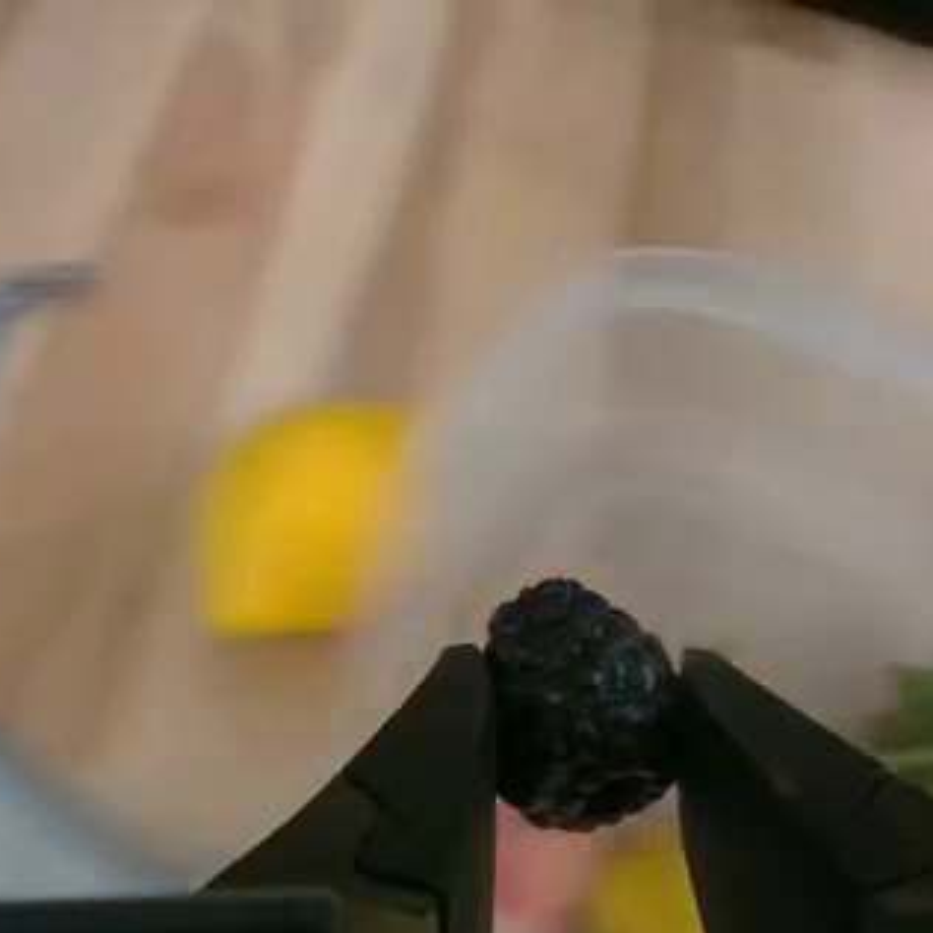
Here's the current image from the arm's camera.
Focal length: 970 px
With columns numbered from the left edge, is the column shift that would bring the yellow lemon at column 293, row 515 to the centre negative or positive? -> positive
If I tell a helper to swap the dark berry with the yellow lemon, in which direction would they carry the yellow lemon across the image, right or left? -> right
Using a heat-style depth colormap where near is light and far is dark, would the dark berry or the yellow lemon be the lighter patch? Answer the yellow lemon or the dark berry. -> the dark berry
